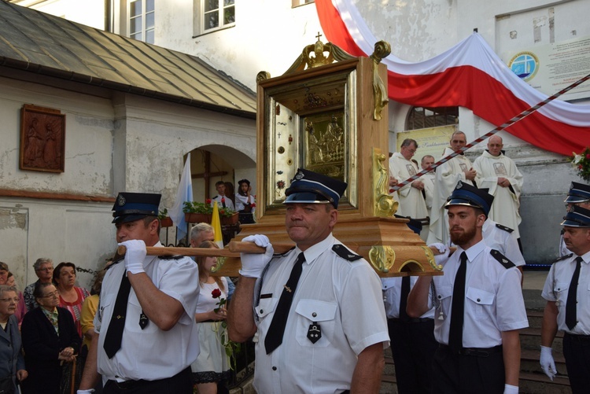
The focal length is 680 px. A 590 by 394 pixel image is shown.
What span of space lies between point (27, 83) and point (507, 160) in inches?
316

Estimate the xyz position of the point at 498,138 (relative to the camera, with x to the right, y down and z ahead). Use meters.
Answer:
(3.24, -0.94, 10.88)

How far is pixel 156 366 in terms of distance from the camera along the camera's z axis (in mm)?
3674

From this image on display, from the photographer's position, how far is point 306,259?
3.23 metres

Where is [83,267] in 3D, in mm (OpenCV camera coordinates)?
(-3704, 1242, 11969)

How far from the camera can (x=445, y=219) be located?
425 inches

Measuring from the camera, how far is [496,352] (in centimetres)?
420

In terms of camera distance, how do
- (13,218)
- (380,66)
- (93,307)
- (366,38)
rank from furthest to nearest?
(366,38)
(13,218)
(93,307)
(380,66)

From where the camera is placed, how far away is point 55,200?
11.7 m

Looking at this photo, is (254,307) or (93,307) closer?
(254,307)

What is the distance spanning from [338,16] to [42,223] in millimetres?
7095

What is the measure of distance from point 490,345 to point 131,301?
217cm

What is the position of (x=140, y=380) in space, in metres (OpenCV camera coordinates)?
(-0.83, 0.98, 3.66)

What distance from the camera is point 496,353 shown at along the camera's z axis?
13.8 feet

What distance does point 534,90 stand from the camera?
38.6 ft

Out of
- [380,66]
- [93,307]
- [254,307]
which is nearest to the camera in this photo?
[254,307]

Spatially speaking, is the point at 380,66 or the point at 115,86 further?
the point at 115,86

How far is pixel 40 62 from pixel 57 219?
2.63 metres

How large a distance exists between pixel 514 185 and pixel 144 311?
848 cm

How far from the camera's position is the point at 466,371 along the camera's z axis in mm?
4191

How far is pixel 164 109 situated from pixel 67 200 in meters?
2.77

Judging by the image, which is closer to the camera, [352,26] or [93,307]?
[93,307]

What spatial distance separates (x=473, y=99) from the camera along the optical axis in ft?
40.5
